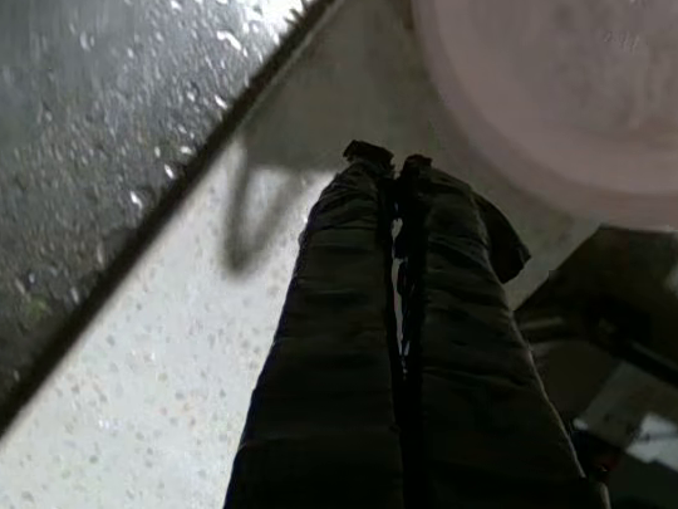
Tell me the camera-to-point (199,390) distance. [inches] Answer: 10.9 inches
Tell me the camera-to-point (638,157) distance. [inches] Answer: 9.2 inches
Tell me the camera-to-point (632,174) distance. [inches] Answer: 9.1 inches
